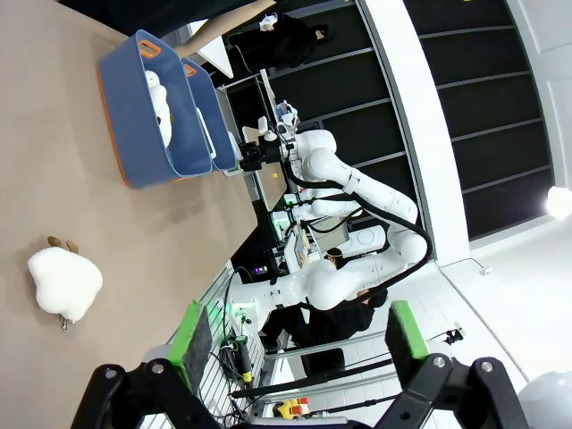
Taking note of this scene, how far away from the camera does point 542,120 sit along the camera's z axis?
3.635m

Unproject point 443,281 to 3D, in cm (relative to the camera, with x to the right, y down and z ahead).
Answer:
(219.1, 85.0, 404.7)

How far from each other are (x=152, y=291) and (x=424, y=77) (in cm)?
428.7

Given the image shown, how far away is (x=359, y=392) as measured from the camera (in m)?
2.790

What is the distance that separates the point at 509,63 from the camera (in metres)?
3.457

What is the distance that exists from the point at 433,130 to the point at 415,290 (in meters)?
2.182

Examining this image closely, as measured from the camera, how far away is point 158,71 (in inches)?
24.64

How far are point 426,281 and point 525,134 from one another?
266.9 centimetres

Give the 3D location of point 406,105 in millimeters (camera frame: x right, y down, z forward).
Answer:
(1577, -1471, 3834)

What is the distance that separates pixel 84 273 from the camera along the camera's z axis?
0.310 m

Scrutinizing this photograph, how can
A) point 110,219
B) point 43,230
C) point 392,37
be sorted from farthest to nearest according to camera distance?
point 392,37 > point 110,219 > point 43,230

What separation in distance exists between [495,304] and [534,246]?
1.387 m

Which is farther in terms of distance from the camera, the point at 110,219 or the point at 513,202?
the point at 513,202

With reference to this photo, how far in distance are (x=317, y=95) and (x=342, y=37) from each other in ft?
2.895

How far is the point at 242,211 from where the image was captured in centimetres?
111.6

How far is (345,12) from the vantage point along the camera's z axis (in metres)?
3.664

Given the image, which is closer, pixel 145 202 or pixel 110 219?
pixel 110 219

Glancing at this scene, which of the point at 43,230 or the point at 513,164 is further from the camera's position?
the point at 513,164

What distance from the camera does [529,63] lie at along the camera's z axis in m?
3.404

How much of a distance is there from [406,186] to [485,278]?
1.687 metres

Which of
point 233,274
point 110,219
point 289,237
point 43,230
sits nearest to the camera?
point 43,230

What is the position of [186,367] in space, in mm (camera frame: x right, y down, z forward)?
(-35, 53, 104)

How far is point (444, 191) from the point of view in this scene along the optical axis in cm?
411.0
